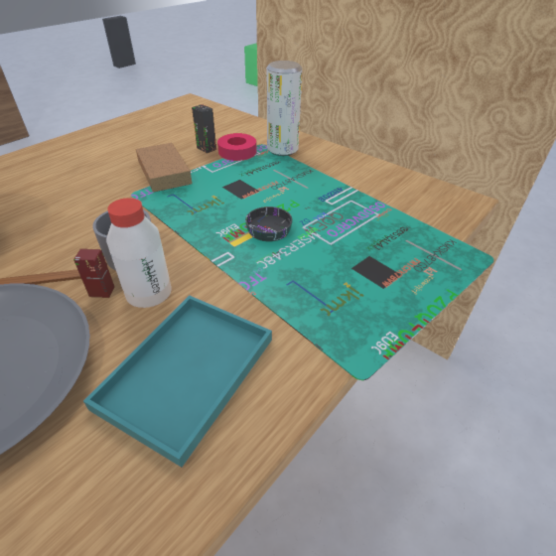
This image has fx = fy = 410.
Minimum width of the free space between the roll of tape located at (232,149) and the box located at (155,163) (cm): 6.8
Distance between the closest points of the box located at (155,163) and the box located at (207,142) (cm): 4.5
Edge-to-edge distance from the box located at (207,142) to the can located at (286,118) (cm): 8.7
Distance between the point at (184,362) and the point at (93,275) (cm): 13.6
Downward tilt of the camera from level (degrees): 42
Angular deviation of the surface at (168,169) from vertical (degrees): 89
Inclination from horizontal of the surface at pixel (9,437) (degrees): 28
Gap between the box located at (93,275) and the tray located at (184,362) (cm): 8.2
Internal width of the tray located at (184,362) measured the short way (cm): 9.0
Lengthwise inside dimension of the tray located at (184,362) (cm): 13.2
